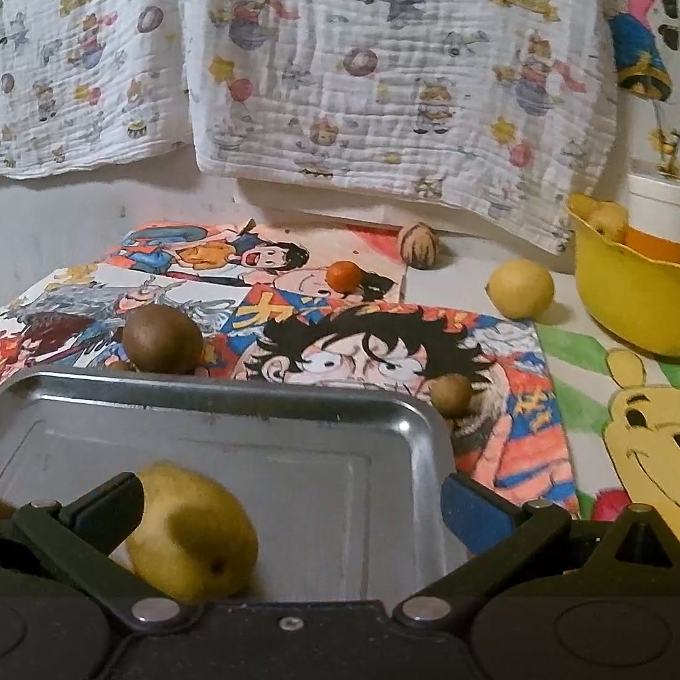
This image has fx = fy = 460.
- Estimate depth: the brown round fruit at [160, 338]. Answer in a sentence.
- I'd say 12.5 inches.
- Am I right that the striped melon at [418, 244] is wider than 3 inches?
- no
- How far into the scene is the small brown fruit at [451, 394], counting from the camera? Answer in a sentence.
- It's roughly 11.0 inches from the lens.
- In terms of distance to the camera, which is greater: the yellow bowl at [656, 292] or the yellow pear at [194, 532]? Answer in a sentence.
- It would be the yellow bowl.
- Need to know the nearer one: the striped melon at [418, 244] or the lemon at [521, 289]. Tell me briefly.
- Closer: the lemon
